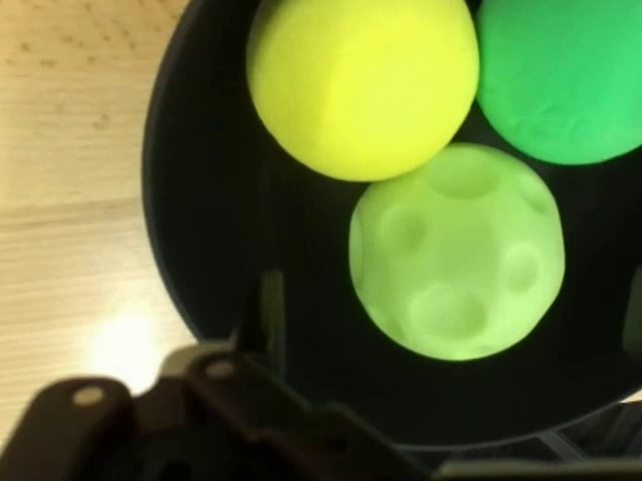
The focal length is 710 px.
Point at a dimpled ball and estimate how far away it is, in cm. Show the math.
Pixel: (457, 257)
Edges: (362, 306), (556, 207)
Apparent span = sqrt((556 - 362)^2 + (306 - 207)^2) = 218 px
True span ≈ 6.1 cm
Distance = focal length * true span / apparent span = 710 * 6.1 / 218 = 19.9 cm
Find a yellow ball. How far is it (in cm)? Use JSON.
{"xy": [364, 61], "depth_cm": 16.7}
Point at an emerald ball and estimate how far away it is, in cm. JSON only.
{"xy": [592, 48], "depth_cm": 17.2}
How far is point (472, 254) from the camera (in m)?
0.189
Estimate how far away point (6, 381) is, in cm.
26.5
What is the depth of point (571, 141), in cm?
18.2
